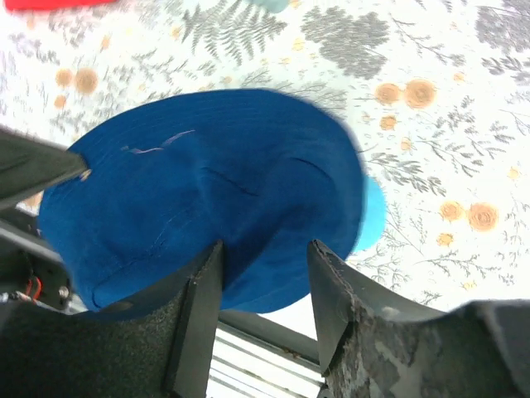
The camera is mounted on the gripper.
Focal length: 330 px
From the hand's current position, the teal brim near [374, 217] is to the right.
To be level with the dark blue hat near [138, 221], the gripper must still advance 0.048 meters.
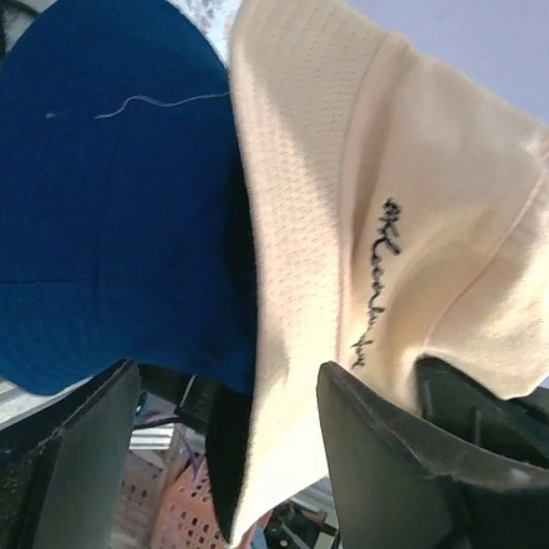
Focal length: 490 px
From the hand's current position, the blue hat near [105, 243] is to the left.
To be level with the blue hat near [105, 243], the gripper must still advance 0.058 meters.
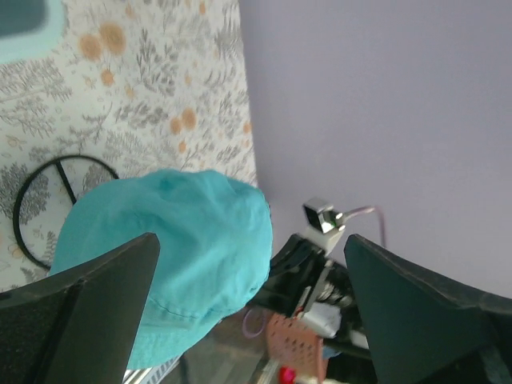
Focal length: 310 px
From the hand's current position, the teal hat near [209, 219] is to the left.
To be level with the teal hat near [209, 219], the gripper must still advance 0.068 meters.
